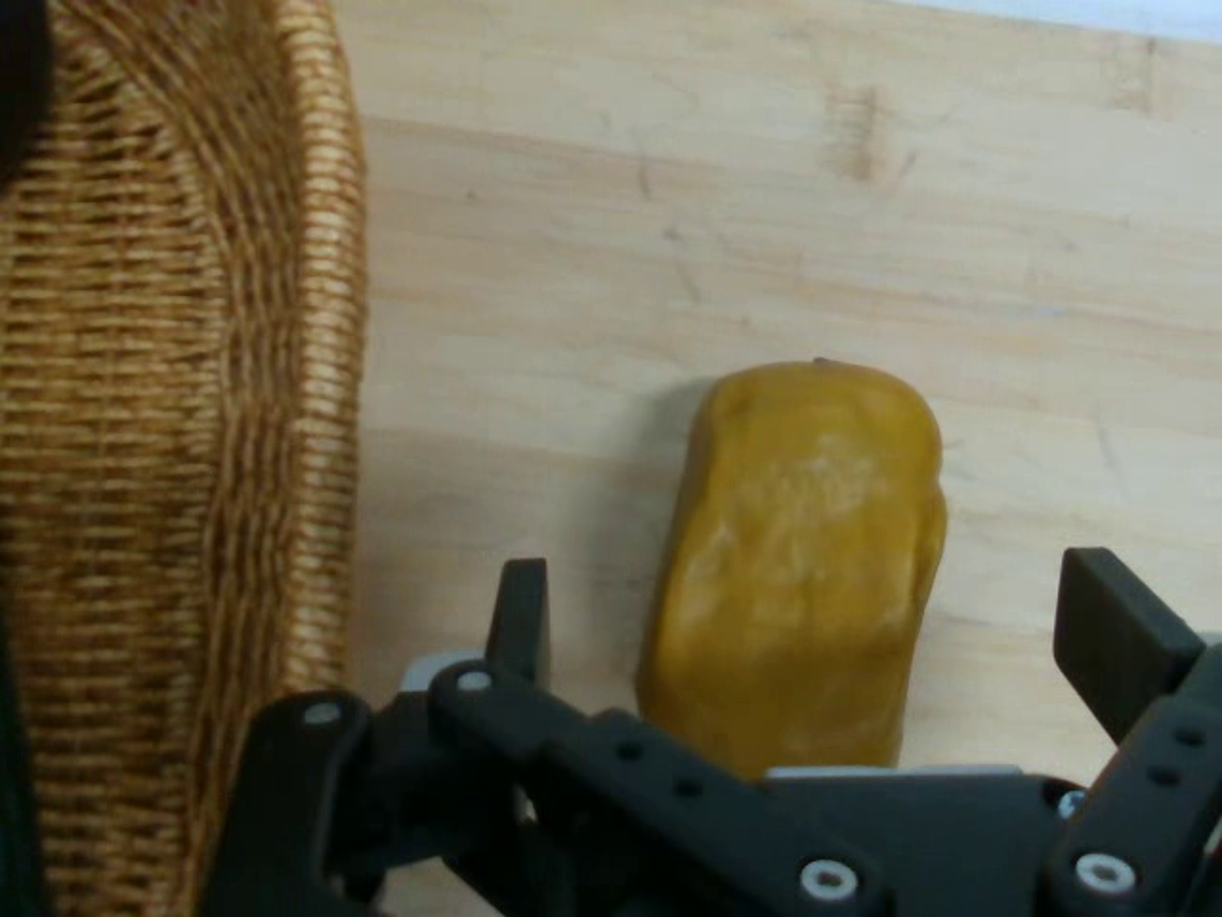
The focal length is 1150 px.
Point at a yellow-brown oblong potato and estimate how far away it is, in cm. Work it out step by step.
Location: (802, 554)
Edge pixels: (669, 542), (927, 599)
Apparent size = √((927 − 669)² + (599 − 542)²) = 264 px
Actual size ≈ 4.8 cm
Distance from the camera = focal length × actual size ÷ apparent size = 1150 × 4.8 ÷ 264 = 20.9 cm
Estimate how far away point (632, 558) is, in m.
0.26
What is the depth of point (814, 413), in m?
0.22
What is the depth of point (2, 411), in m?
0.26
